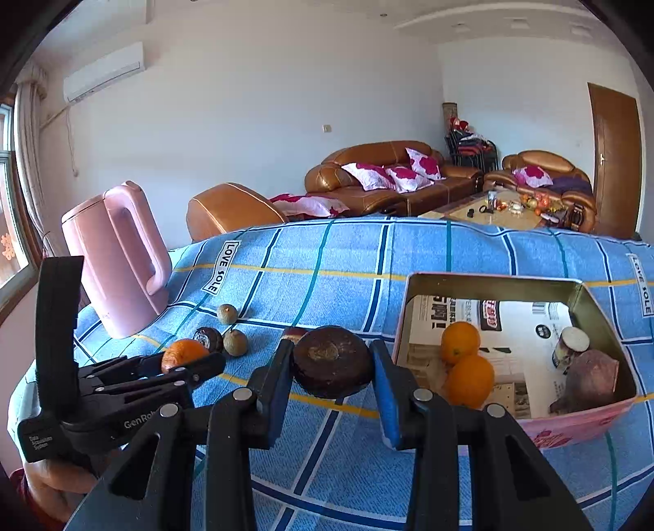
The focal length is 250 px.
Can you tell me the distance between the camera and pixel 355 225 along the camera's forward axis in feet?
1.05

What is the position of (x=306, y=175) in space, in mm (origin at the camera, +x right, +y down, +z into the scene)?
(-241, -1082, 2415)

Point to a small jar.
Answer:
[570, 347]

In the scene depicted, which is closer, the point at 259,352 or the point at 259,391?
the point at 259,391

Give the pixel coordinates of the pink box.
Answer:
(572, 429)

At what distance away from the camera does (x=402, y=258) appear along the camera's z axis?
280mm

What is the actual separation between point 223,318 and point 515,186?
3287 mm

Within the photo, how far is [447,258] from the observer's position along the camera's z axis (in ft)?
0.85

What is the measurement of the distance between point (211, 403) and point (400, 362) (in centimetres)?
16.9

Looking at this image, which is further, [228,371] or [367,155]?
[367,155]

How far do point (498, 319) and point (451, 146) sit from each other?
395.4 cm

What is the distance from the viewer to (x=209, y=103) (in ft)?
5.31

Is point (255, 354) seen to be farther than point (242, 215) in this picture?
No

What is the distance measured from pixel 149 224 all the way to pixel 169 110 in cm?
213.8

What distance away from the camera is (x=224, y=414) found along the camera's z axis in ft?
0.21

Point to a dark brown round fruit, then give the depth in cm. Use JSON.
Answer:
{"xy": [332, 362], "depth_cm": 10.5}

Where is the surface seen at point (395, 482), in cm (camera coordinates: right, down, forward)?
(4.1, 12.5, 11.5)

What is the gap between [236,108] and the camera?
5.821 ft

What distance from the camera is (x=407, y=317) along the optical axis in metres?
0.23

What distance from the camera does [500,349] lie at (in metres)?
0.18
